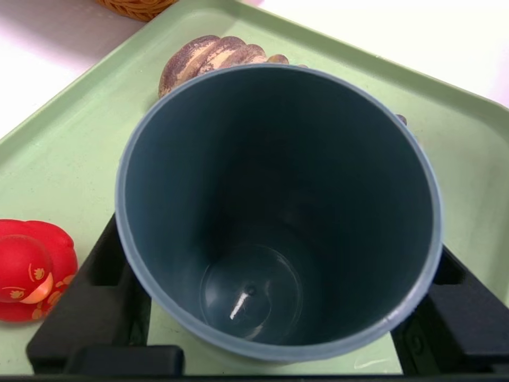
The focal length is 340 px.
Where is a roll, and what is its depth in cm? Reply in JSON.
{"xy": [210, 53], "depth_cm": 18.8}
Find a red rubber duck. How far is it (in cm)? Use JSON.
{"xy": [16, 270], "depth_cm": 12.8}
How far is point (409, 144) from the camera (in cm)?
8.1
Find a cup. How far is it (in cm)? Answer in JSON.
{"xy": [278, 211], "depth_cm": 14.9}
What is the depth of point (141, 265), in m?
0.07
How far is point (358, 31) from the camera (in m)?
0.27
